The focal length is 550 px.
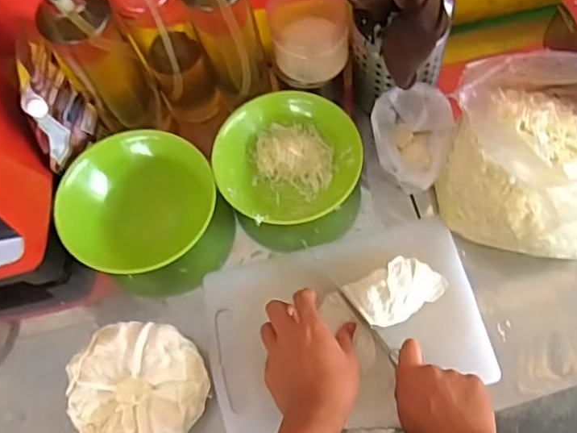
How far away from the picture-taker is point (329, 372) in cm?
51.6

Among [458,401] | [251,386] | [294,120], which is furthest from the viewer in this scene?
[294,120]

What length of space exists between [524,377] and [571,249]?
15.9 cm

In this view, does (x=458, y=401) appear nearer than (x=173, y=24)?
Yes

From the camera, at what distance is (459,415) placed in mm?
488

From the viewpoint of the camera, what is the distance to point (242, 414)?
0.607 m

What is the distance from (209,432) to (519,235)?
15.81 inches

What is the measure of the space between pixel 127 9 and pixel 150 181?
0.190 m

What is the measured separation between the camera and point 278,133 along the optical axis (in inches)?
27.39

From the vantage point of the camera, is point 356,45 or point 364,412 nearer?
point 364,412

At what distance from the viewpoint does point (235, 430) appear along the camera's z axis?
0.601m

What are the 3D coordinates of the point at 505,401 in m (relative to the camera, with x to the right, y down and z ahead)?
(0.242, 0.206, 0.573)

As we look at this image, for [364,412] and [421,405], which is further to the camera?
[364,412]

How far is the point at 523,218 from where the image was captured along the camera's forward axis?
56.1 cm

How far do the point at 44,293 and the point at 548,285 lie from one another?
0.611 m

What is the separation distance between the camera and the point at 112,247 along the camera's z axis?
0.676 metres

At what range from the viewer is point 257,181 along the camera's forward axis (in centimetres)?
69.2

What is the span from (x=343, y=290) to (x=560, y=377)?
276mm

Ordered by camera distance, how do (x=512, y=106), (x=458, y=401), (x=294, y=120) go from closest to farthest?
(x=458, y=401), (x=512, y=106), (x=294, y=120)

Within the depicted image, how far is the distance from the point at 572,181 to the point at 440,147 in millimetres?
174

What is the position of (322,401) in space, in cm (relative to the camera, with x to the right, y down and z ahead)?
(3.3, 16.8, 49.6)

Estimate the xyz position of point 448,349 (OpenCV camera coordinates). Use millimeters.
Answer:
(182, 152, 596)

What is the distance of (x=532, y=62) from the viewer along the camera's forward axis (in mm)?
558
